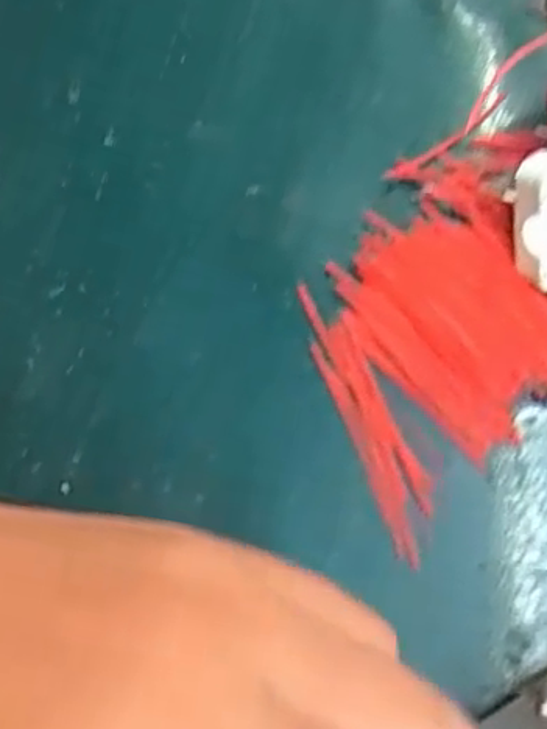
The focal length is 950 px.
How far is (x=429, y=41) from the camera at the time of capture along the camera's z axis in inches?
12.44

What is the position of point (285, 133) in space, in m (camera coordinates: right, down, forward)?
(0.004, -0.075, 0.300)

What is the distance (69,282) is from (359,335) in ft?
0.28

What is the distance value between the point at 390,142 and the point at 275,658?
7.54 inches

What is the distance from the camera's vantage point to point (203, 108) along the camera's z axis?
1.011ft

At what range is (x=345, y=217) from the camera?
28.8 centimetres

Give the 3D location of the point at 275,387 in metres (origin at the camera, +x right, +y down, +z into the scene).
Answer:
(0.000, 0.006, 0.270)

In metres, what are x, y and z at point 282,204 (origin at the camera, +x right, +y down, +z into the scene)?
(0.003, -0.050, 0.291)

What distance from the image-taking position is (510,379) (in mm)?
264

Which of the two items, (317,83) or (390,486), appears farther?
(317,83)

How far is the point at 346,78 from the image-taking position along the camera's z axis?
0.31m

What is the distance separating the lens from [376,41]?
0.31 meters

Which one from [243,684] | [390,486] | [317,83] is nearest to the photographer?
[243,684]

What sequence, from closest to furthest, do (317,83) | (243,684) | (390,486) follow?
(243,684), (390,486), (317,83)

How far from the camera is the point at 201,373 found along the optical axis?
0.884 feet

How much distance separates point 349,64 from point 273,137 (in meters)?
0.04

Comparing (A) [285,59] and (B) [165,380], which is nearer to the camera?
(B) [165,380]

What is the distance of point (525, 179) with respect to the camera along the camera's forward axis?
0.825ft

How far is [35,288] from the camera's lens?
278 mm

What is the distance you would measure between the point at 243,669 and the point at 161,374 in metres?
0.13

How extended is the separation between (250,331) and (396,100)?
0.09 m

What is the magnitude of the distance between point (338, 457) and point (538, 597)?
0.06 meters

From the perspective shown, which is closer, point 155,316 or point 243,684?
point 243,684
